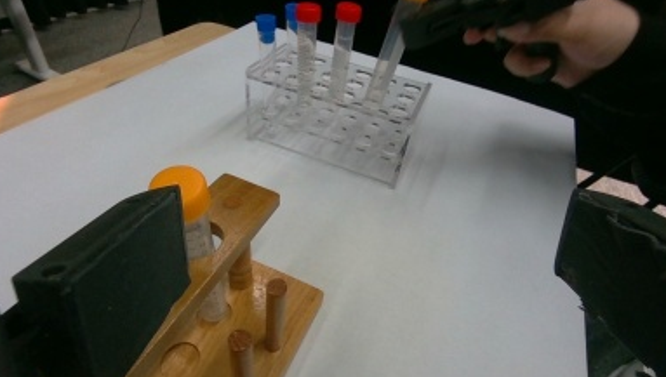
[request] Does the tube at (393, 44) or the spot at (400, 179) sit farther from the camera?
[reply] the spot at (400, 179)
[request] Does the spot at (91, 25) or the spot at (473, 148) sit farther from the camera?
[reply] the spot at (91, 25)
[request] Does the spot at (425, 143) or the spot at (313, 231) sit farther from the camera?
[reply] the spot at (425, 143)
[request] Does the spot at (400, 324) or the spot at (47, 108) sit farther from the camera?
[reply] the spot at (47, 108)
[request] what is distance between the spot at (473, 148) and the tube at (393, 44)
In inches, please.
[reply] 7.2 inches
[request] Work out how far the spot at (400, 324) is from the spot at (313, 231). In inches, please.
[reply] 3.7 inches
